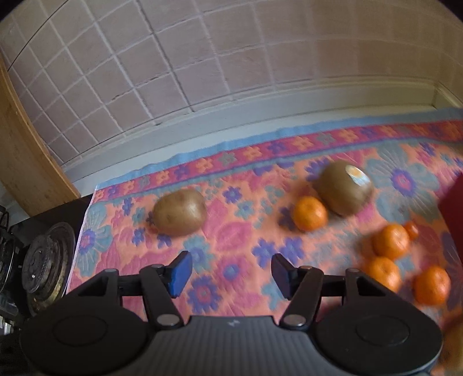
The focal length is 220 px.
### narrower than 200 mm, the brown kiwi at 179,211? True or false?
true

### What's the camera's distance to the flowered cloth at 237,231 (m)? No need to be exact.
About 0.25 m.

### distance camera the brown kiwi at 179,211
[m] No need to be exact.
Looks like 0.24 m.

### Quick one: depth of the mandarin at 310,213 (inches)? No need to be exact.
Depth: 8 in.

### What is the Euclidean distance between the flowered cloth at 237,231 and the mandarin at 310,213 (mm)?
Estimated: 88 mm.

